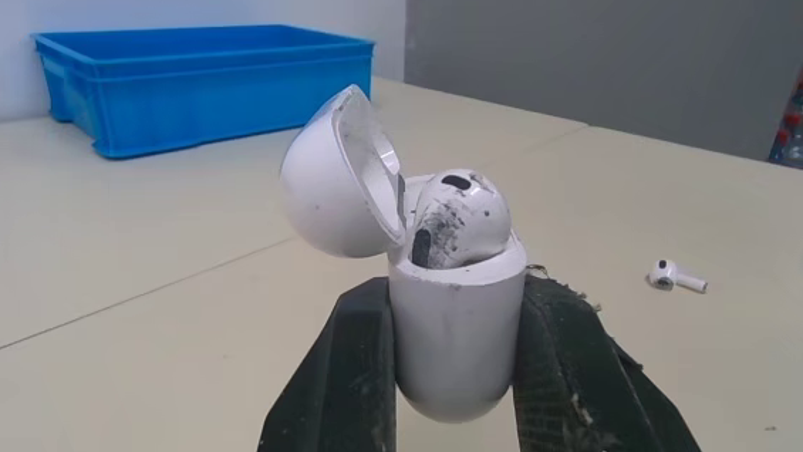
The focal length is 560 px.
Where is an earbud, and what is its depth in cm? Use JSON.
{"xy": [464, 221], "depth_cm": 7.5}
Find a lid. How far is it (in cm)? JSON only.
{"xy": [343, 185], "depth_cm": 7.1}
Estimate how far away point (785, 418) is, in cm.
22.2
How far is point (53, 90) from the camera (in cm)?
54.5
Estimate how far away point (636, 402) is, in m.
0.064
